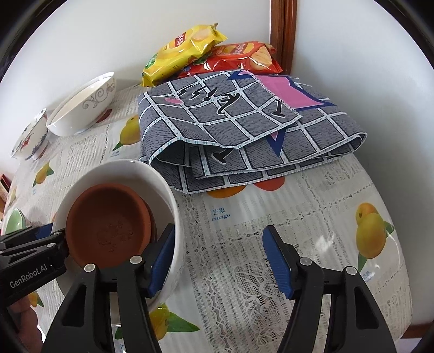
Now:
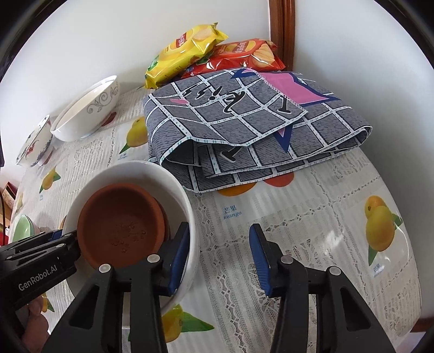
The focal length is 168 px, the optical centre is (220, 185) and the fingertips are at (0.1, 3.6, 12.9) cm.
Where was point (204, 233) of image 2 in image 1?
[191, 234]
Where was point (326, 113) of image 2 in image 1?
[320, 119]
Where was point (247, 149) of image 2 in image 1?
[239, 151]
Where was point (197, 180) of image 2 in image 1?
[186, 181]
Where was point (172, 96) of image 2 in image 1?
[167, 95]
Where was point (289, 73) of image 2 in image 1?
[286, 77]
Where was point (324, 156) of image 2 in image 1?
[316, 161]
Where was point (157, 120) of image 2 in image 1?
[149, 119]
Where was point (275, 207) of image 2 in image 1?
[265, 210]
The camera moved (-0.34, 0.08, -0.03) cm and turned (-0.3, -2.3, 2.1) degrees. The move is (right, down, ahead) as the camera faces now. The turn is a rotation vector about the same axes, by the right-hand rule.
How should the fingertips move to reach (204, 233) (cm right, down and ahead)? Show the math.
Match in image 1: (191, 234)
Lens distortion: small
Without the rotation = (191, 234) rotated by (0.3, 2.3, -2.1) degrees = (200, 234)
Parallax in x = 200 - 204 = -4 px, too small to triangulate
Depth by eye: about 14.4 cm
Right of the camera: about -1.4 cm
Down from the camera: about 4.3 cm
From the fingertips = (right, down, depth) - fingertips = (-1.4, 4.3, 14.4) - (0.1, 3.6, 12.9) = (-1.5, 0.7, 1.5) cm
Between the fingers? maybe
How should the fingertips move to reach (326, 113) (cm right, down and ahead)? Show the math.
Match in image 1: (320, 119)
Lens distortion: too large to triangulate
Depth by eye: about 15.8 cm
Right of the camera: about 12.6 cm
Down from the camera: about -8.5 cm
From the fingertips = (right, down, depth) - fingertips = (12.6, -8.5, 15.8) - (0.1, 3.6, 12.9) = (12.5, -12.1, 2.9) cm
Between the fingers? no
